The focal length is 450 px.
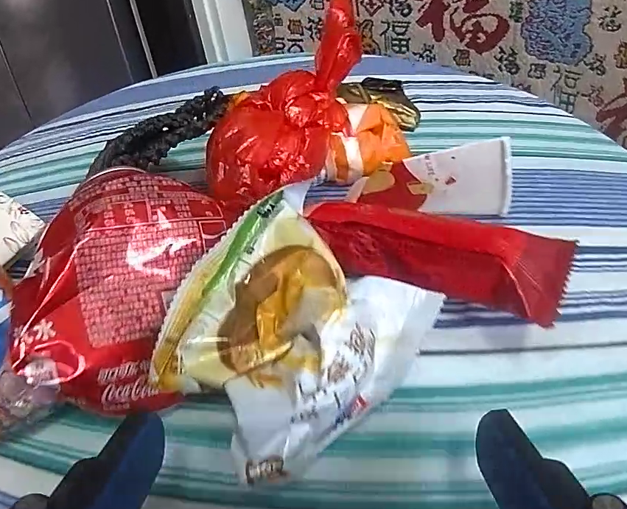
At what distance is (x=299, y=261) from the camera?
14.6 cm

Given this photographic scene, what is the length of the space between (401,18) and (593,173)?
0.367 meters

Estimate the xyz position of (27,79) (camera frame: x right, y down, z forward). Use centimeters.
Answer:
(-59.2, -37.4, 75.6)

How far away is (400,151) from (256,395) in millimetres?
159

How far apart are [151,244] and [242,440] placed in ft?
0.250

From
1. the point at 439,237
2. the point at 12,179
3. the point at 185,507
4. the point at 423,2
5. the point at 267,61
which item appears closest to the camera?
the point at 185,507

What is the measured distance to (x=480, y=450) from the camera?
4.08 inches

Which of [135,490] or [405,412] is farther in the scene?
[405,412]

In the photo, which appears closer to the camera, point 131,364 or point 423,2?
point 131,364

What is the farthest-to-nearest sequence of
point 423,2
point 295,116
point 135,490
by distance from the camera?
point 423,2
point 295,116
point 135,490

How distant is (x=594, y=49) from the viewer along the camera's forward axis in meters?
0.419

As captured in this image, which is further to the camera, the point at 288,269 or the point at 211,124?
the point at 211,124

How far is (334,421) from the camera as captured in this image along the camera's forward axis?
0.431ft

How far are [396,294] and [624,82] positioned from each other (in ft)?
1.626

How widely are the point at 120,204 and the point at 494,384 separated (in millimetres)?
149

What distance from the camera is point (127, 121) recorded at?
357 mm

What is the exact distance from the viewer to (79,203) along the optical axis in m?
0.153

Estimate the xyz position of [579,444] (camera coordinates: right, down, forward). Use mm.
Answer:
(90, 63, 124)

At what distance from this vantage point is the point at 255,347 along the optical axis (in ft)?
0.445

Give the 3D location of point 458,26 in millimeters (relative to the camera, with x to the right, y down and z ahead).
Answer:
(173, -277, 479)

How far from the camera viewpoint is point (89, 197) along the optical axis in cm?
15.5

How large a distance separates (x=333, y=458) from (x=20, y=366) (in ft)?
0.349

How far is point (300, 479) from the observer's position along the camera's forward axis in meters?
0.130
